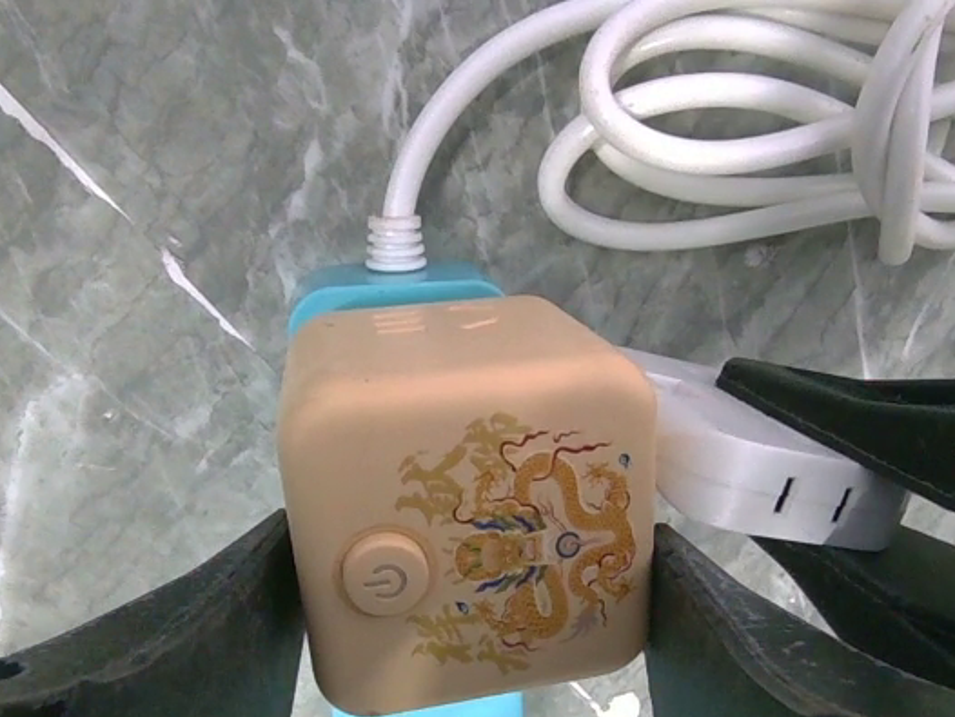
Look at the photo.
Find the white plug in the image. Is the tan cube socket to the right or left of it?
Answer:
left
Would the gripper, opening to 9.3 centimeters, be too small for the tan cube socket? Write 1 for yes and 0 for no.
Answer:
0
